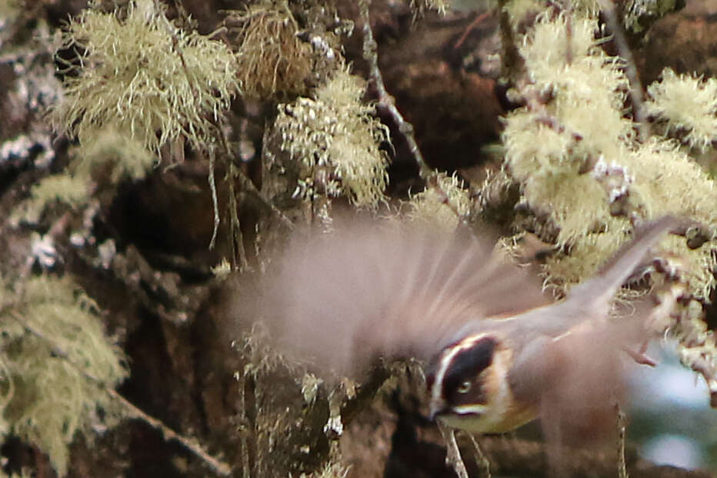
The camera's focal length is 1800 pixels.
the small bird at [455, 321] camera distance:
425 millimetres
